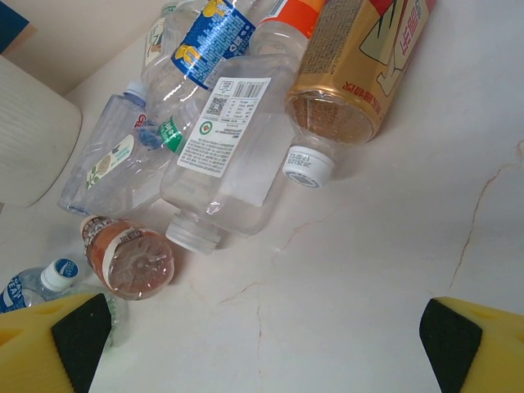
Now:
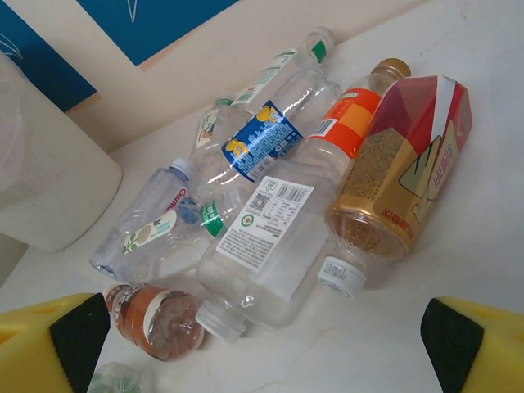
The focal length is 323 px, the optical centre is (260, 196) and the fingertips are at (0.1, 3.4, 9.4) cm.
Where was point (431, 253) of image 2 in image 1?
[402, 130]
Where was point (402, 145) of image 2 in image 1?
[362, 6]
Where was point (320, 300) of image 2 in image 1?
[292, 198]
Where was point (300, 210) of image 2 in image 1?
[258, 104]
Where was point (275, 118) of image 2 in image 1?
[223, 10]
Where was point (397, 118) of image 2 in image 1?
out of view
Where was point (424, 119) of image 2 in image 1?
out of view
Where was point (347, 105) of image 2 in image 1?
out of view
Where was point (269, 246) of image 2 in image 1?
[230, 149]
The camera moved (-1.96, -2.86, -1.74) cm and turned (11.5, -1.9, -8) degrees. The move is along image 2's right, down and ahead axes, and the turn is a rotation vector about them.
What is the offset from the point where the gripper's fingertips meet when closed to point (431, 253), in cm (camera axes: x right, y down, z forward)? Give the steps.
Match in image 1: (402, 130)
Lens distortion: small
With the camera's turn undone = (402, 130) rotated by (-11.5, 1.9, 8) degrees = (416, 216)
Shift in y = 216 - 253 = -37 px
Pixels from centre = 216 - 196 = 20 px
Depth = (focal length · move down - pixels from centre · move ahead) / shift = (323 · (-2.86) - 20 · (-1.74)) / (-37) = (-923.78 - (-34.8)) / (-37) = -888.98 / (-37) = 24.0 cm
Right of the camera ≈ 12.9 cm
Down from the camera ≈ 4.3 cm
From the fingertips = (right, down, depth) - fingertips = (12.9, 4.3, 24.0) - (0.1, 3.4, 9.4) = (12.8, 0.9, 14.6) cm
Would the fingertips close on that exact spot? no
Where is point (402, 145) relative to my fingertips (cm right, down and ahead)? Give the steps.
Match in image 1: (362, 6)
Lens distortion: small
With the camera's turn undone = (362, 6) rotated by (-11.5, 1.9, 8) degrees = (384, 98)
Shift in y = 98 - 145 = -47 px
Pixels from centre = 98 - 196 = -98 px
Depth = (focal length · move down - pixels from centre · move ahead) / shift = (323 · (-2.86) - (-98) · (-1.74)) / (-47) = (-923.78 - 170.52) / (-47) = -1094.3 / (-47) = 23.3 cm
Right of the camera = (x - centre x) · depth / focal length = (402 - 260) · 23.3 / 323 = 10.2 cm
Down from the camera = (y - centre y) · depth / focal length = (145 - 196) · 23.3 / 323 = -3.7 cm
From the fingertips = (right, down, depth) - fingertips = (10.2, -3.7, 23.3) - (0.1, 3.4, 9.4) = (10.1, -7.1, 13.9) cm
Would the fingertips close on that exact spot? no
